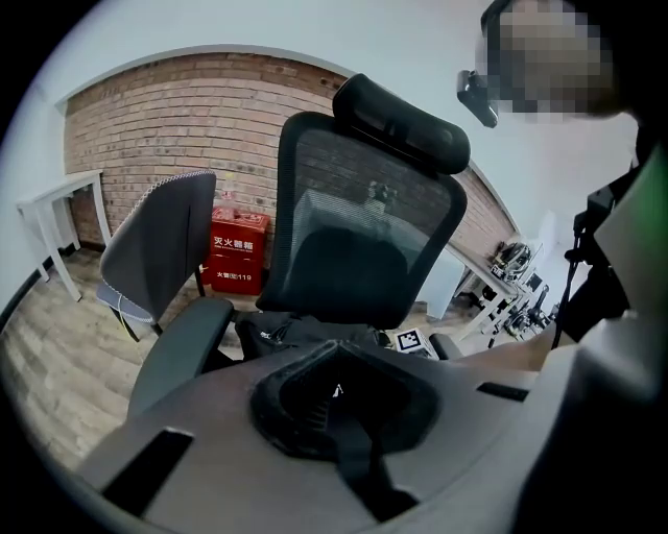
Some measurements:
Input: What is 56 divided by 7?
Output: 56 divided by 7 is 8.
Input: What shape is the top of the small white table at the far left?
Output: Rectangular
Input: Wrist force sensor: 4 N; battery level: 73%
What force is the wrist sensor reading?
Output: The wrist force sensor reads 4 N.
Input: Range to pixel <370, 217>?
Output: roughly 14.5in
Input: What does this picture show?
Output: It is a wide-angle view of a room with a black mesh office chair, a grey chair, white tables, red fire equipment boxes and a partly visible person with a blurred face.
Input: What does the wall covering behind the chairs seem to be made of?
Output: Brick
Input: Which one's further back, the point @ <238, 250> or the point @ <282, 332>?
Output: the point @ <238, 250>
